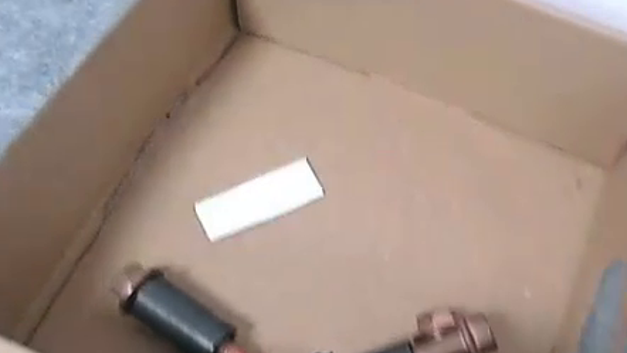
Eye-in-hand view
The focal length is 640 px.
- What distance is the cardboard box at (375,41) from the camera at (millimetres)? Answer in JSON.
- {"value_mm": 283}
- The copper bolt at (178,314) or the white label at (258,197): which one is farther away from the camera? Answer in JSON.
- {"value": "white label"}
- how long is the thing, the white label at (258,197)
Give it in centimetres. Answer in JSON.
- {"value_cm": 5.2}
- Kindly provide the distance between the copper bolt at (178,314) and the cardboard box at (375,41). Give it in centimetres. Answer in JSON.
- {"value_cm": 14.6}
